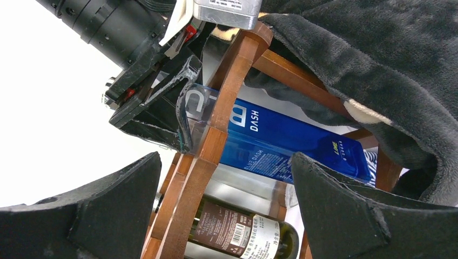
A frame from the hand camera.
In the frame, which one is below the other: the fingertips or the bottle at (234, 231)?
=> the bottle at (234, 231)
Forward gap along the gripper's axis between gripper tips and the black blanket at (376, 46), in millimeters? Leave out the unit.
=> 105
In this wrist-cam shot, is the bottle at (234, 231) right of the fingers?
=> yes
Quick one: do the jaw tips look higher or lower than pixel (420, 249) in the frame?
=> higher
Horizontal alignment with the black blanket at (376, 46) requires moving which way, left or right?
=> right
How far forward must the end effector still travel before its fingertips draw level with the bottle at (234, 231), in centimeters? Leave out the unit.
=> 1.6
